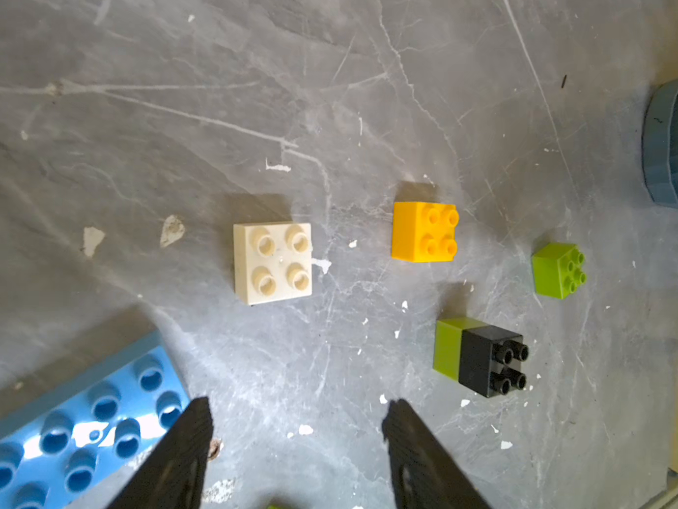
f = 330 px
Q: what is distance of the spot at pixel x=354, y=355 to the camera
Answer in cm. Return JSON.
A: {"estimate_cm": 19.7}
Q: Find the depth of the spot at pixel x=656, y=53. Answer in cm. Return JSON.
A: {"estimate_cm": 39.3}
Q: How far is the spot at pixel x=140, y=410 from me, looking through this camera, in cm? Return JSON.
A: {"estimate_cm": 11.8}
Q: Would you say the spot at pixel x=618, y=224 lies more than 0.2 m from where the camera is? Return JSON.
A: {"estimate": true}
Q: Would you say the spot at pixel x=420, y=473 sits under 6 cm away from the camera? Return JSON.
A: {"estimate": false}
